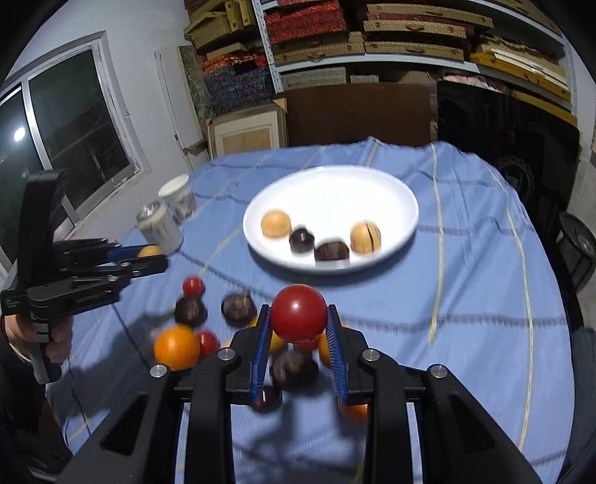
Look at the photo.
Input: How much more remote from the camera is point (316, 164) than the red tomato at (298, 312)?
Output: Looks like 16.4 inches.
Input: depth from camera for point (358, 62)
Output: Roughly 36.1 inches.
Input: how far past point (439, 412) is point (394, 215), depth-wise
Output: Point (394, 215) is 10.8 inches farther back.
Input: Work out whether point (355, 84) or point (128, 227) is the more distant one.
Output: Point (128, 227) is further.
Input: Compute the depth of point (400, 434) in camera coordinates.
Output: Approximately 1.5 inches.
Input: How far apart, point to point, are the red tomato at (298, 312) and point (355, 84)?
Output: Estimated: 51.5 inches.
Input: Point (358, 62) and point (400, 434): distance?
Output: Around 57.2 inches.
